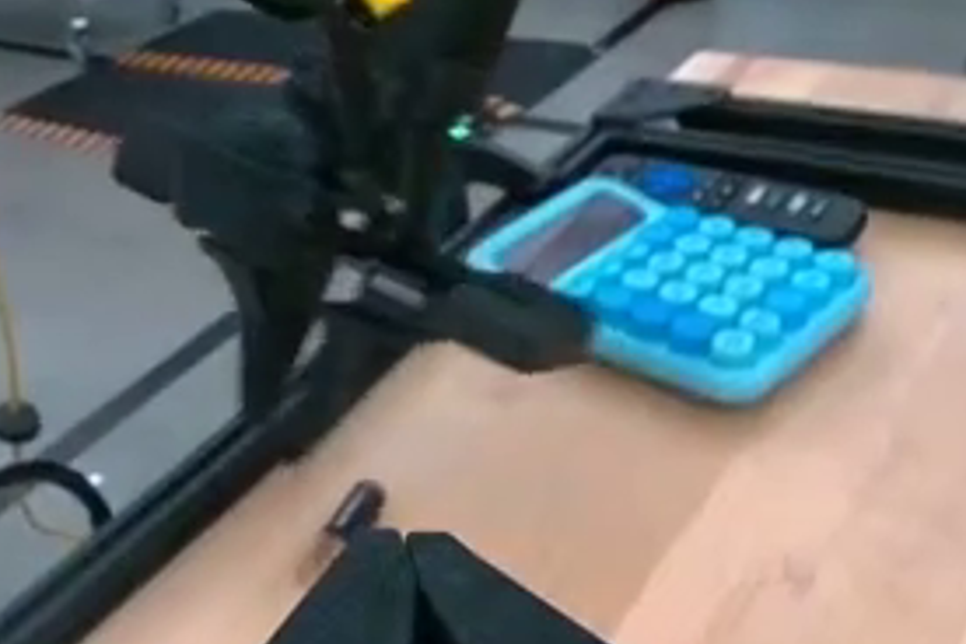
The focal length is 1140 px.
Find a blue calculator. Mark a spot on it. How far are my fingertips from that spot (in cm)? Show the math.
Where the fingertips would meet: at (422, 592), depth ≈ 11.0 cm
Blue calculator: at (715, 299), depth ≈ 47.9 cm
Forward = object depth - fingertip depth = 47.9 - 11.0 = 36.9 cm
Right of the fingertips ≈ 15.8 cm
Down from the fingertips ≈ -5.9 cm
Total distance = √(forward² + right² + down²) = √(36.9² + 15.8² + (-5.9)²) = 40.6 cm
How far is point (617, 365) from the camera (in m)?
0.495
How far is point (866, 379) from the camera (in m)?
0.463
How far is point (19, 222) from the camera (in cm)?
278.8
